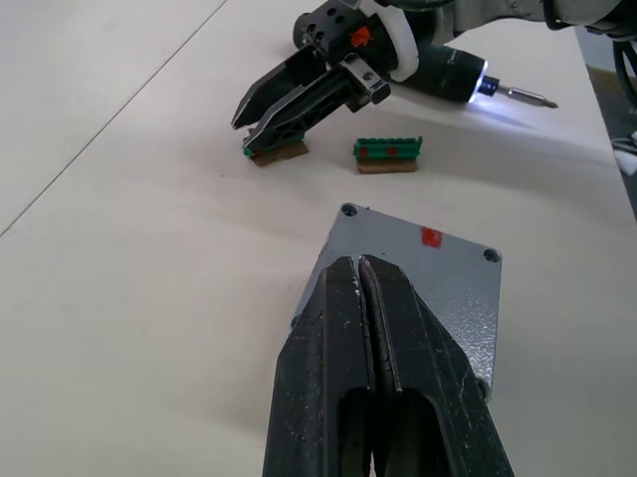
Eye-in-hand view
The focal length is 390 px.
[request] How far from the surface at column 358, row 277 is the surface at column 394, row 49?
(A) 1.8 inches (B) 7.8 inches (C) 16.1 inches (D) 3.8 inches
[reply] B
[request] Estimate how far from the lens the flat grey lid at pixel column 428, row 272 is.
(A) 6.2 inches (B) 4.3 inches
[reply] A
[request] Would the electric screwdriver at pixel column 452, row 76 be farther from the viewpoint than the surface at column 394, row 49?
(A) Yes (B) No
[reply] A
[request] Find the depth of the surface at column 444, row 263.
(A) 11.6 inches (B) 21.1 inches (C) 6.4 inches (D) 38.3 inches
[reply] C
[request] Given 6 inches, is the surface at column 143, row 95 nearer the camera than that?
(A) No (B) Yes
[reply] A
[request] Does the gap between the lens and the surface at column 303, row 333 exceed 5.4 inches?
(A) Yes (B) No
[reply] B
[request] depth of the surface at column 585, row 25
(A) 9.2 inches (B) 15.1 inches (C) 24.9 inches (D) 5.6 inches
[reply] A
